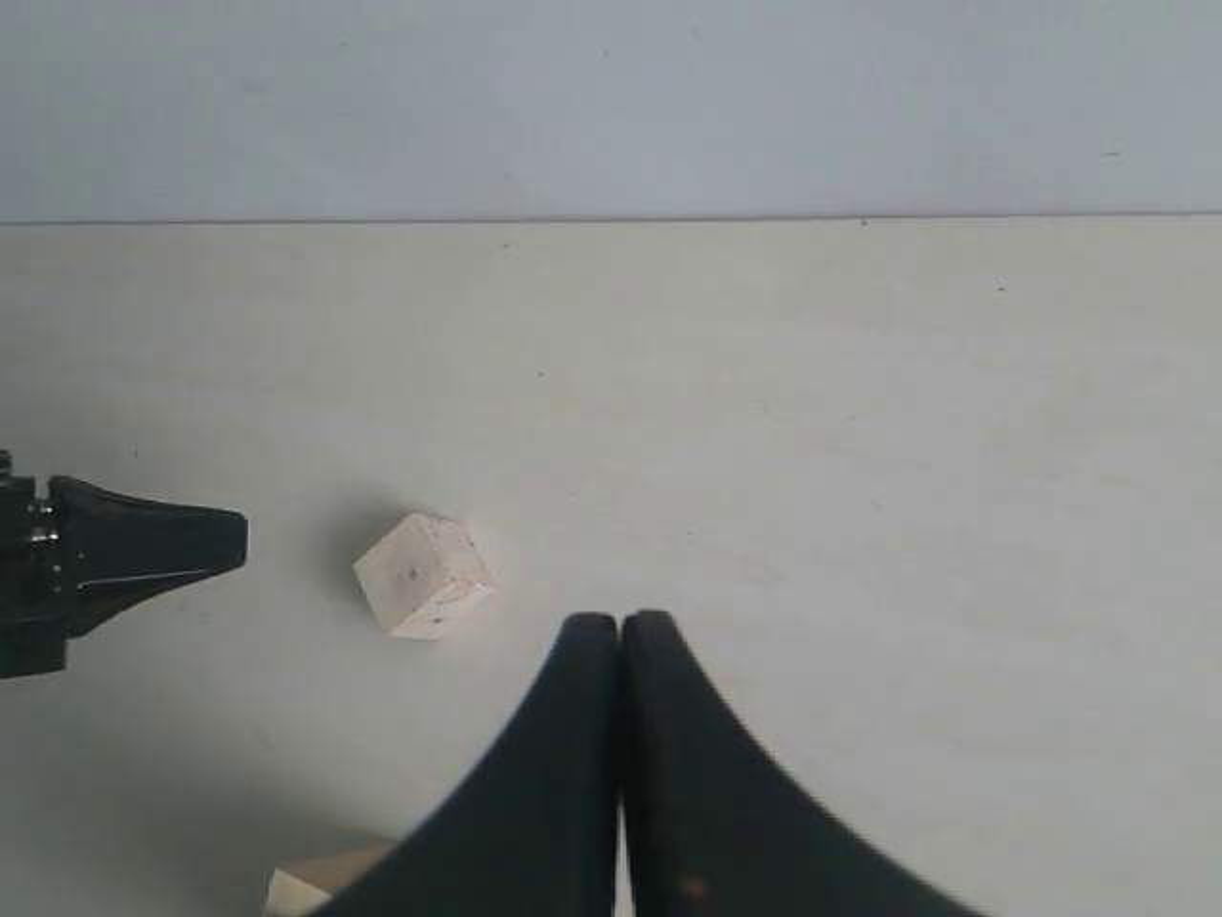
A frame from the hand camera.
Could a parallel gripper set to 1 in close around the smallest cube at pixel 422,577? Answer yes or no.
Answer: no
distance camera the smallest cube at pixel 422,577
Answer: It's 0.44 m away.
